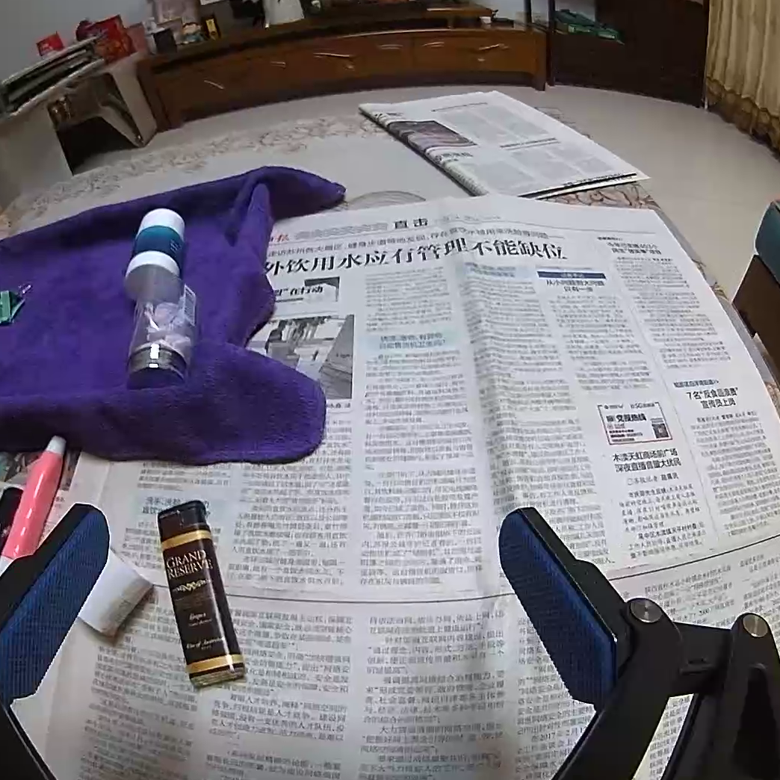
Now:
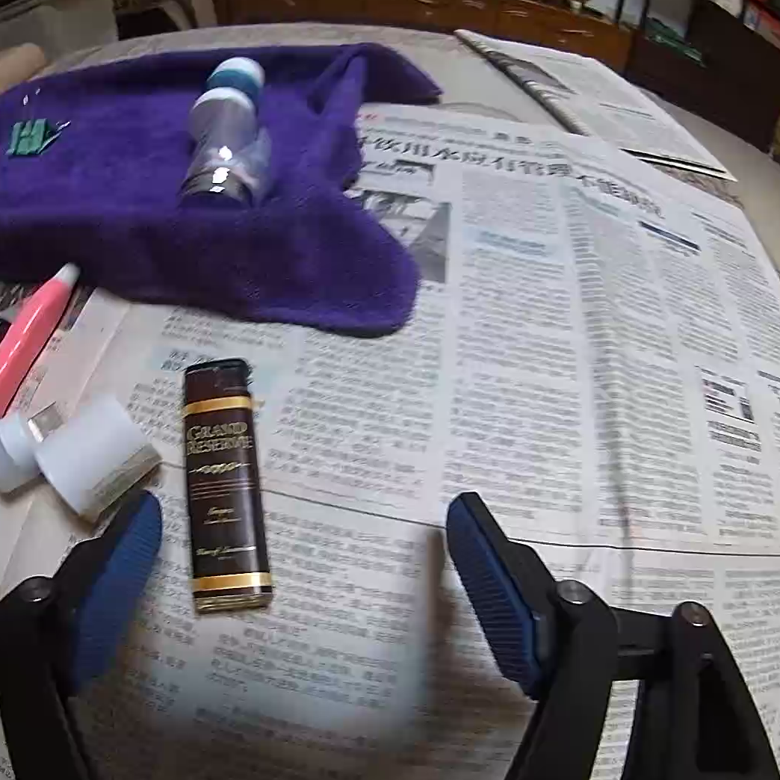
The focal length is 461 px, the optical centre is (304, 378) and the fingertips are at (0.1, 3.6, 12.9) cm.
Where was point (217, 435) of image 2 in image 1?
[187, 561]
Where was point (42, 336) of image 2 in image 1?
[48, 498]
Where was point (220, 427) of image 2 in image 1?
[188, 555]
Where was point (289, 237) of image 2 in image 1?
[212, 402]
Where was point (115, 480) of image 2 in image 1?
[121, 605]
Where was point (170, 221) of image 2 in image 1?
[122, 402]
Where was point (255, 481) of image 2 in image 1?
[220, 590]
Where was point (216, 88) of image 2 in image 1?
[142, 252]
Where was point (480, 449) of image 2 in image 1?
[389, 536]
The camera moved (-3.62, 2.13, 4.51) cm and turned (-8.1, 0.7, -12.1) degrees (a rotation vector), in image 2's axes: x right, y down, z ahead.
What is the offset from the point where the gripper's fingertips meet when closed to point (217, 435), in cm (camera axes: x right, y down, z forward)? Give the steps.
Match in image 1: (187, 561)
Lens distortion: too large to triangulate
Estimated depth: about 13.8 cm
Right of the camera = (x - centre x) * depth / focal length = (217 - 304) * 13.8 / 461 = -2.6 cm
Down from the camera = (y - centre y) * depth / focal length = (435 - 378) * 13.8 / 461 = 1.7 cm
Offset = (right, down, depth) - fingertips = (-2.6, 1.7, 13.8) - (0.1, 3.6, 12.9) = (-2.7, -1.9, 0.9) cm
Between the fingers? maybe
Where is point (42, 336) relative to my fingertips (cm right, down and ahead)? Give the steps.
Match in image 1: (48, 498)
Lens distortion: too large to triangulate
Estimated depth: about 16.8 cm
Right of the camera: about -10.8 cm
Down from the camera: about -1.7 cm
Offset = (right, down, depth) - fingertips = (-10.8, -1.7, 16.8) - (0.1, 3.6, 12.9) = (-10.9, -5.3, 3.9) cm
Between the fingers? no
